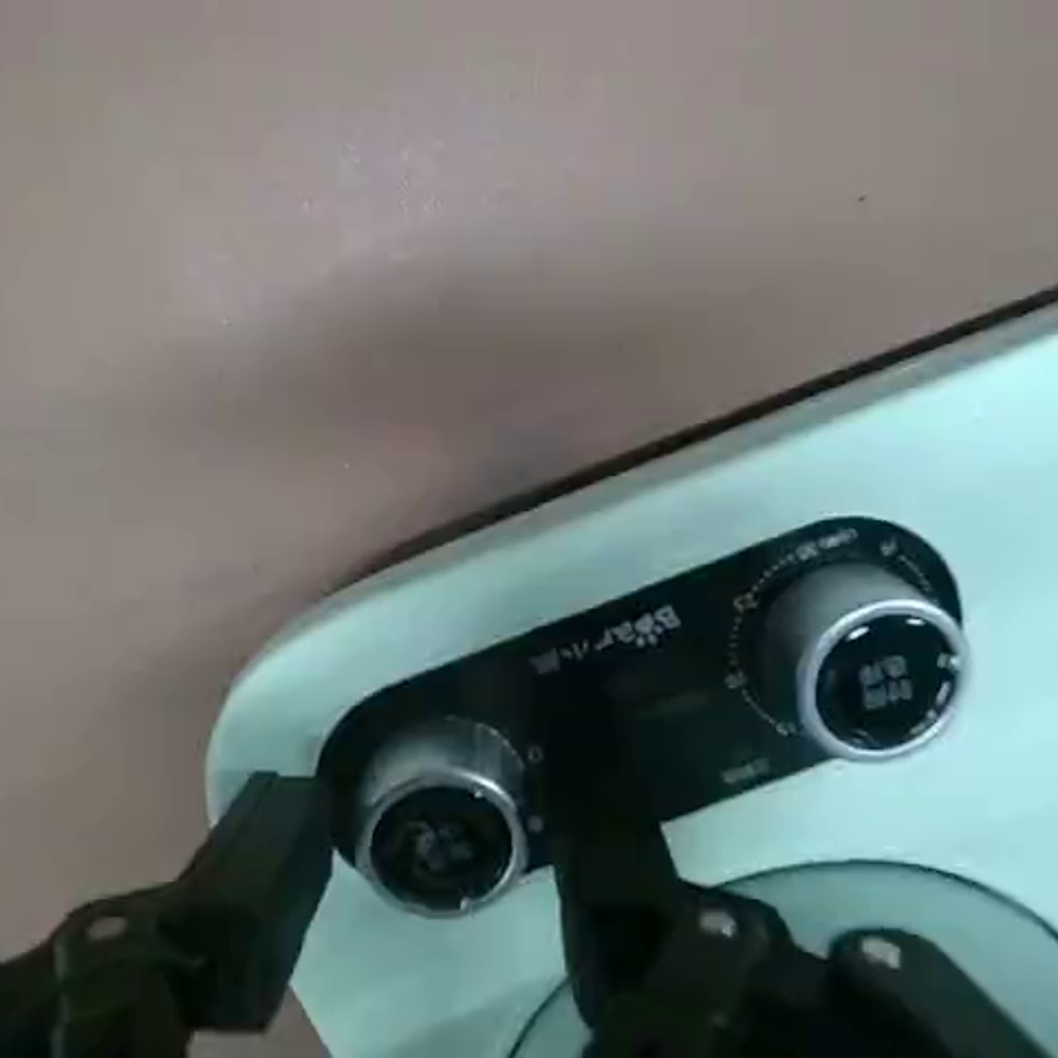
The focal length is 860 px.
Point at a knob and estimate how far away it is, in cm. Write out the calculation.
Position in the image: (860, 651)
Endpoints: (783, 593), (940, 728)
Size in the image = √((940 − 783)² + (728 − 593)²) = 207 px
Real size ≈ 3.6 cm
Distance = focal length × real size ÷ size in the image = 860 × 3.6 ÷ 207 = 15.0 cm
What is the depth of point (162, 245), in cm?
19.6
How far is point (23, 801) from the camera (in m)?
0.229
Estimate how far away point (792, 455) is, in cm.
15.9
